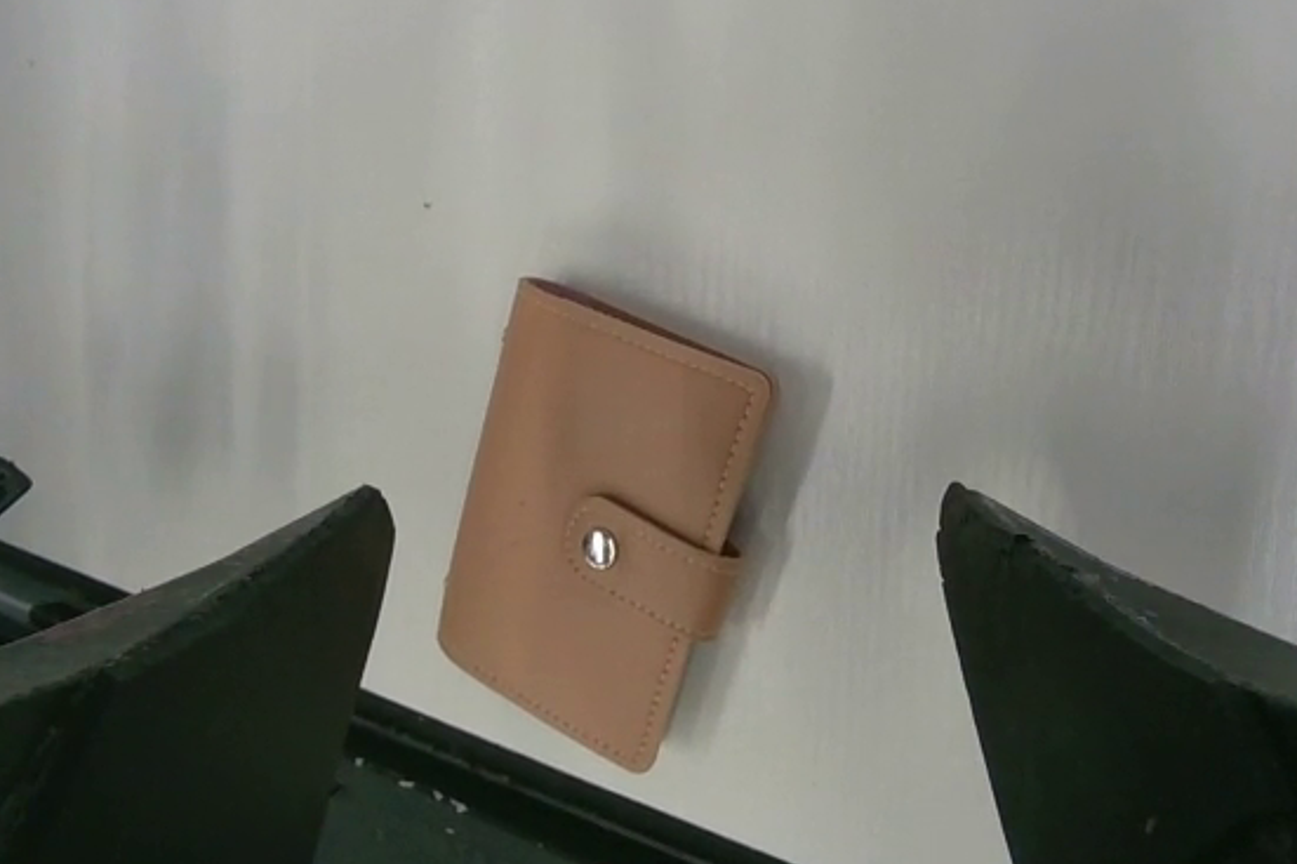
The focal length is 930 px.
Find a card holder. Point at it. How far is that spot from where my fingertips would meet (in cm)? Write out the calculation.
Where the fingertips would meet: at (664, 509), depth ≈ 14.9 cm
Card holder: at (573, 424), depth ≈ 22.2 cm
Forward = object depth − fingertip depth = 22.2 − 14.9 = 7.3 cm
Right of the fingertips ≈ -2.4 cm
Down from the fingertips ≈ -1.0 cm
Total distance = √(forward² + right² + down²) = √(7.3² + (-2.4)² + (-1.0)²) = 7.7 cm
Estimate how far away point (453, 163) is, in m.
0.263
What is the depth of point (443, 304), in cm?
26.8
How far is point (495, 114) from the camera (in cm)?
25.4
